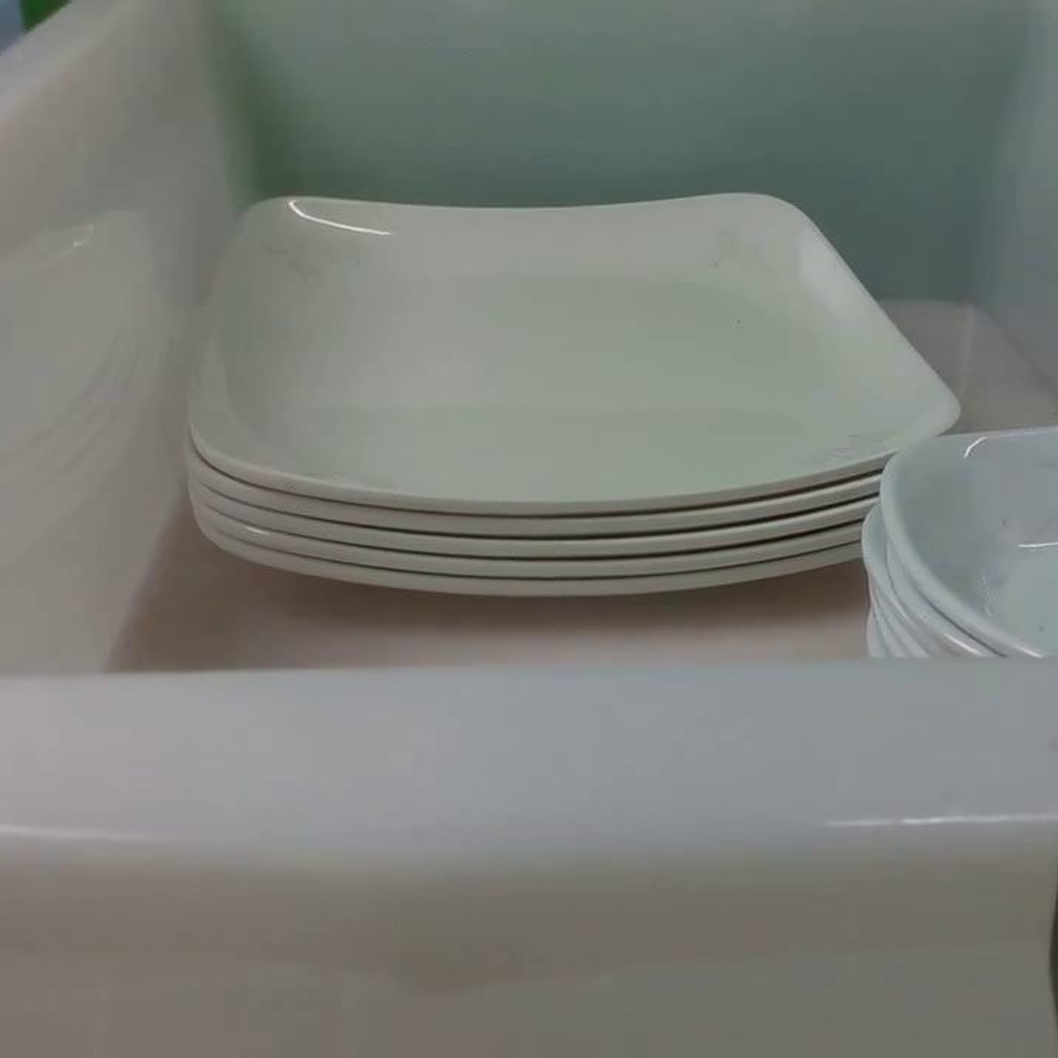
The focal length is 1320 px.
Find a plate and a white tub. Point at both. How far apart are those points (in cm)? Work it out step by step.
Plate: at (589, 357), depth ≈ 46.3 cm
White tub: at (459, 857), depth ≈ 10.7 cm
Difference in the image plane ≈ 9.2 cm
Depth difference = 46.3 − 10.7 = 35.6 cm
Straight-line distance = √(difference in the image plane² + depth difference²) = √(9.2² + 35.6²) = 36.8 cm
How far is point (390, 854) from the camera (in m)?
0.107
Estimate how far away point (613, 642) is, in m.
0.365
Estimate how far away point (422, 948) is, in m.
0.112
